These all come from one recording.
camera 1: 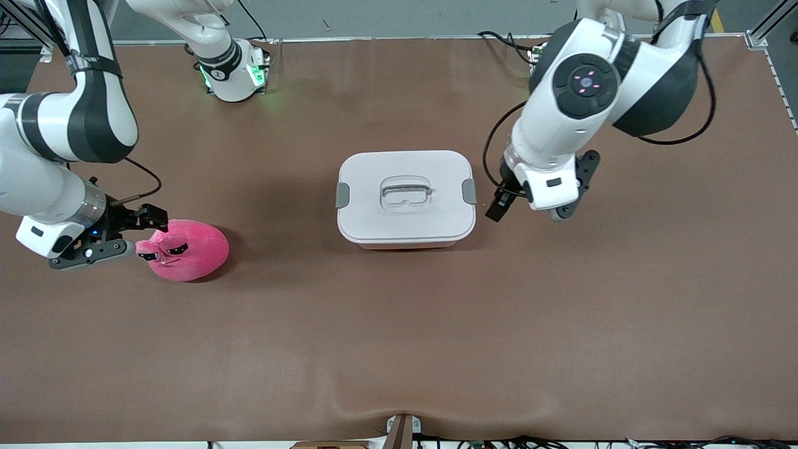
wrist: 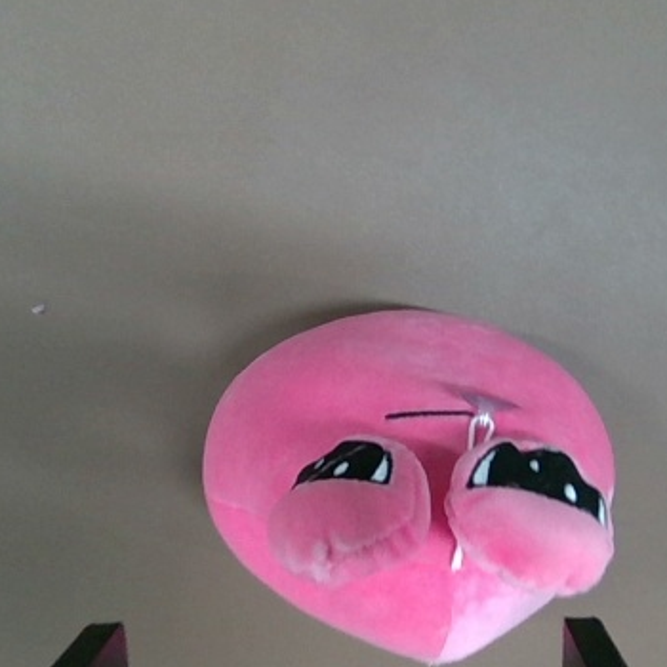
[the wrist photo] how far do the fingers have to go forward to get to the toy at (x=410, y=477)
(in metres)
0.076 m
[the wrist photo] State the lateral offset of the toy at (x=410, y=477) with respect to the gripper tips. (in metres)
right by 0.016 m
